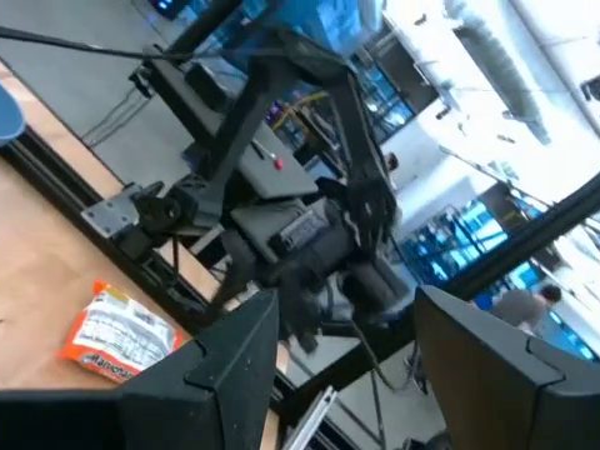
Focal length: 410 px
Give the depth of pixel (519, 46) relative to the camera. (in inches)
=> about 145.1 inches
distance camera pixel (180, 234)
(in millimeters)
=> about 599 millimeters
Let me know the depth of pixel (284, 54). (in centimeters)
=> about 51.4 centimeters
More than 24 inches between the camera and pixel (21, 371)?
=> no
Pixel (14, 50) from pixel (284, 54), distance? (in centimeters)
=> about 267.4 centimeters
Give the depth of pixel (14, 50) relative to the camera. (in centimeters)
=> about 242.3 centimeters
